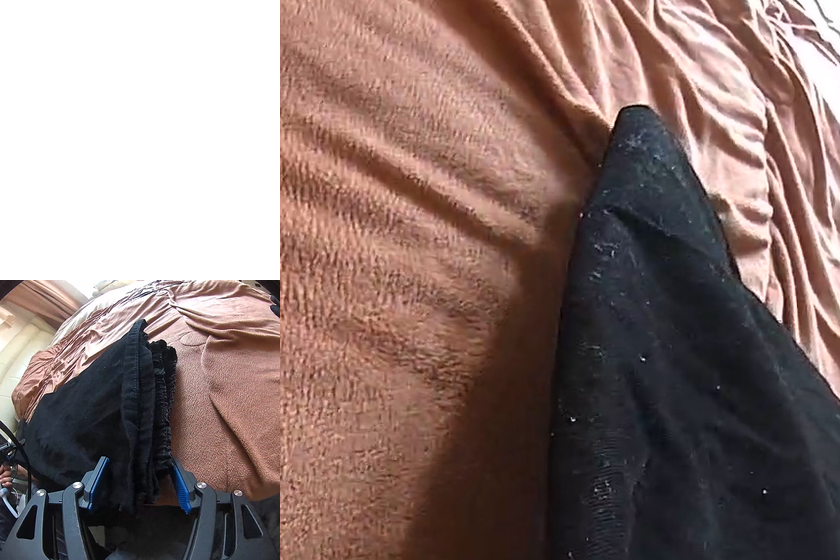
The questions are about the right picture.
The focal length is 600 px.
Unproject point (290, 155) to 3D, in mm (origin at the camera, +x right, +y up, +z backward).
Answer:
(-79, 42, -166)

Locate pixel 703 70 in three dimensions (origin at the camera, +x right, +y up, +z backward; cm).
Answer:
(10.8, 17.1, -44.9)

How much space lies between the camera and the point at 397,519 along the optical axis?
14.0cm

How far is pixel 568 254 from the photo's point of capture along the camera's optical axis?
23.2 cm

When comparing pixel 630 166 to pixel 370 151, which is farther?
pixel 630 166

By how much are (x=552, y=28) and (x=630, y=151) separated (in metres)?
0.102

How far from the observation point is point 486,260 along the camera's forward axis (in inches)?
7.99

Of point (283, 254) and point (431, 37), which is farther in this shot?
point (431, 37)

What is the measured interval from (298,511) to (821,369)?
36.8cm

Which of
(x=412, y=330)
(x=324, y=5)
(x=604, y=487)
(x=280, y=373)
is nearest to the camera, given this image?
(x=604, y=487)

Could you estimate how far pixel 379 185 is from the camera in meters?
0.186

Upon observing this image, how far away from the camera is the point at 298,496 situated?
0.412 ft

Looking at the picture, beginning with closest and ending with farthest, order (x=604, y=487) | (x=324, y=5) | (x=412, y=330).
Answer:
(x=604, y=487)
(x=412, y=330)
(x=324, y=5)

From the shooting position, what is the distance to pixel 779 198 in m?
0.434

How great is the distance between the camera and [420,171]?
19.9 centimetres

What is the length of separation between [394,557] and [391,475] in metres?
0.022

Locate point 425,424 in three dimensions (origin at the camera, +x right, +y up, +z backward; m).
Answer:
(-0.037, -0.039, -0.159)

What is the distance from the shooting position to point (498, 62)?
0.257 m

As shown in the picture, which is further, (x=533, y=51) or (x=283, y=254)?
(x=533, y=51)

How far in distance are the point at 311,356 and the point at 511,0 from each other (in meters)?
0.225

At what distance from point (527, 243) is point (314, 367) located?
0.319ft

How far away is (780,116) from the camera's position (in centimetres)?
52.5

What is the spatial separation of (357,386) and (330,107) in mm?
96
